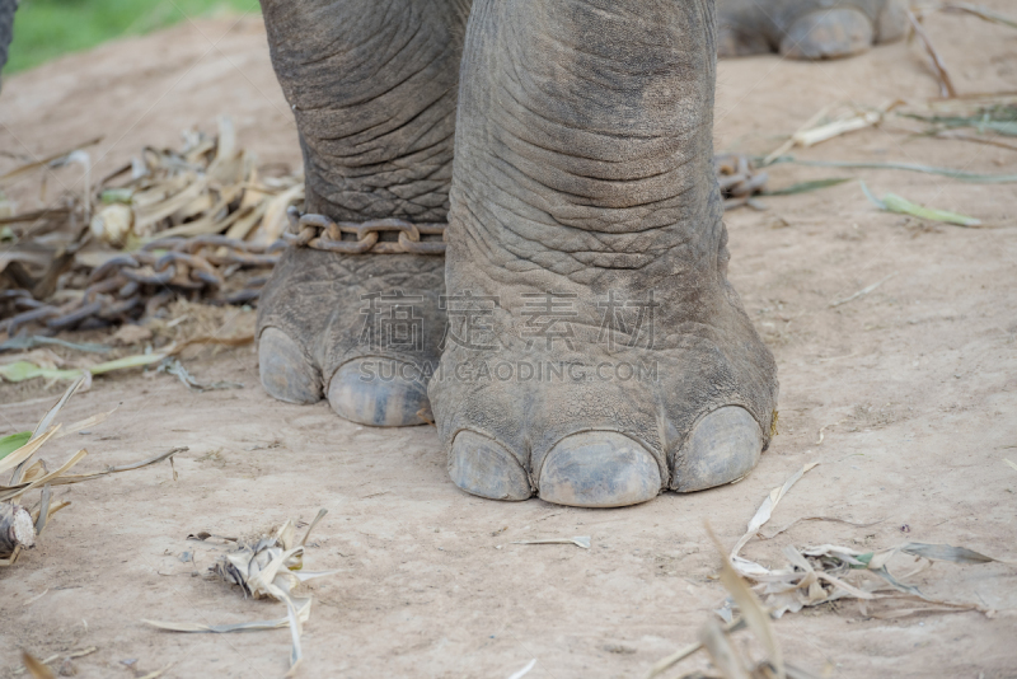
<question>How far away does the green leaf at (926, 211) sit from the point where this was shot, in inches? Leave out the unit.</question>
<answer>73.9</answer>
